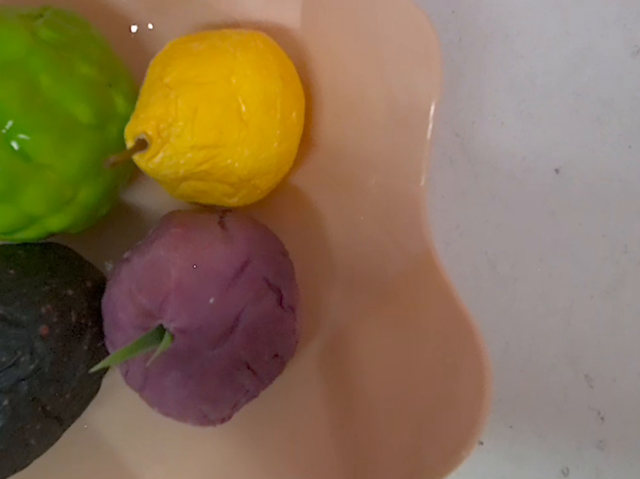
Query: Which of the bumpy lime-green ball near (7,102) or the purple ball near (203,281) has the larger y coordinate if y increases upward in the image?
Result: The bumpy lime-green ball
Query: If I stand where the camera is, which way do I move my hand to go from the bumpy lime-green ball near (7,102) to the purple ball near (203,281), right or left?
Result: Right
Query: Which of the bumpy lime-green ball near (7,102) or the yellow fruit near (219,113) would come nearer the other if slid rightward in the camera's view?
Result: The bumpy lime-green ball
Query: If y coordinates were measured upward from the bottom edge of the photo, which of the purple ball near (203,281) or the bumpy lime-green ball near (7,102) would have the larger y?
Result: The bumpy lime-green ball
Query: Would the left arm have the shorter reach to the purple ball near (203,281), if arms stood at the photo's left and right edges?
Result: Yes
